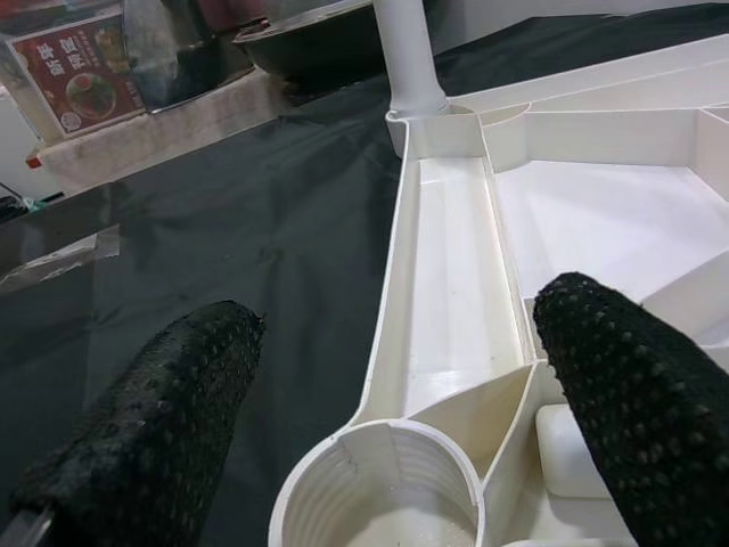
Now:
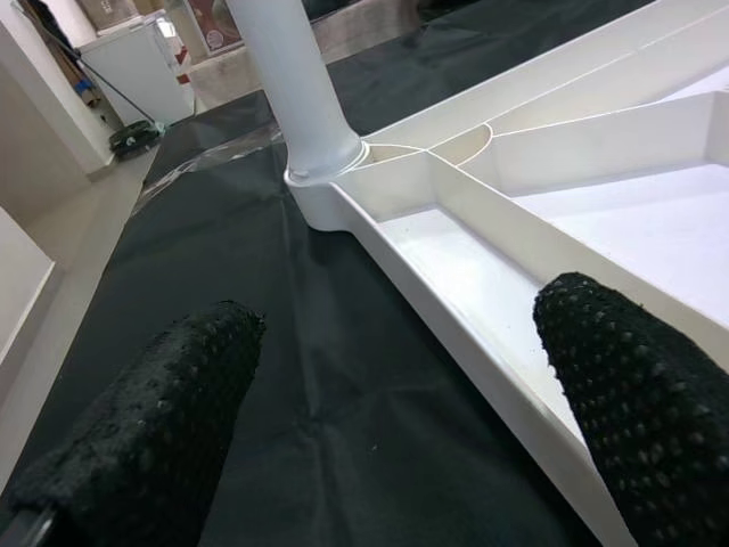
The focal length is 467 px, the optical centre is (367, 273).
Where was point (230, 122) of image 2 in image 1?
[60, 226]
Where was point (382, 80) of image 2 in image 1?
[226, 180]
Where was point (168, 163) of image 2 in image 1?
out of view
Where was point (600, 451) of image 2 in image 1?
on the gripper
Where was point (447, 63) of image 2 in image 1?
[291, 162]
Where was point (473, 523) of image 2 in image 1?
out of view
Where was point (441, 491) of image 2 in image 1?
out of view
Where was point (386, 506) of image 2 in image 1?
out of view
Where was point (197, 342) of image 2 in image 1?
on the gripper
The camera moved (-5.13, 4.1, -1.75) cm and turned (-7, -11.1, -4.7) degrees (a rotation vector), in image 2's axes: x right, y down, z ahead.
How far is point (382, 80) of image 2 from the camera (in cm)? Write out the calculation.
In image 1: (226, 180)
Lens distortion: small
With the camera's turn undone = (226, 180) rotated by (7, 11.1, 4.7) degrees = (328, 116)
Parallax in x = 328 − 382 = -54 px
Pixels from centre = 328 − 367 = -39 px
Depth = (focal length × move right − pixels from centre × move ahead) / parallax = (467 × (-5.13) − (-39) × (-1.75)) / (-54) = (-2395.71 − 68.25) / (-54) = -2463.96 / (-54) = 45.6 cm
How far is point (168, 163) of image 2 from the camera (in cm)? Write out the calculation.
In image 1: out of view, so can't triangulate
Estimated depth ≈ 47.1 cm
